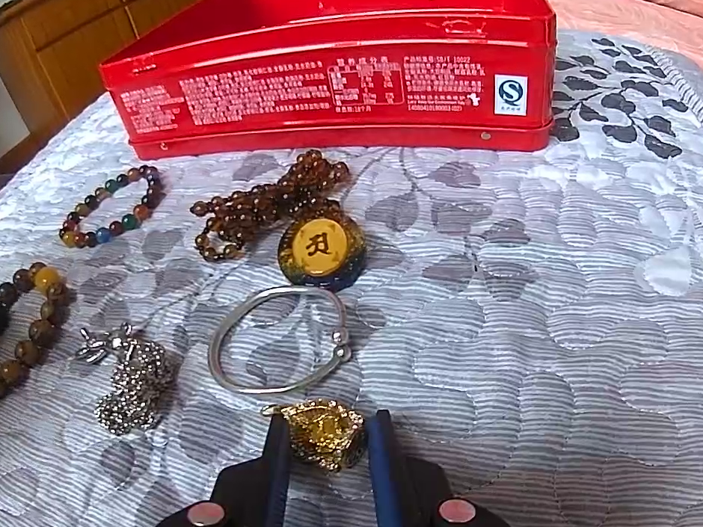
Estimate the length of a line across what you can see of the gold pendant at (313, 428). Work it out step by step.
Actual span ≈ 1.8 cm
Endpoints: (302, 460), (324, 399)
Apparent span = √((324 - 302)² + (460 - 399)²) = 65 px
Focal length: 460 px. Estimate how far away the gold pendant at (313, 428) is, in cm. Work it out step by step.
Depth = focal length · actual span / apparent span = 460 · 1.8 / 65 = 12.7 cm
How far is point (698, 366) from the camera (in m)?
0.113
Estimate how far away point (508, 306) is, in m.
0.145
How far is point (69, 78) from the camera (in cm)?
124.8
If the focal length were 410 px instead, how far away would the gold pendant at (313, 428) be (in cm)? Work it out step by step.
Depth = focal length · actual span / apparent span = 410 · 1.8 / 65 = 11.4 cm
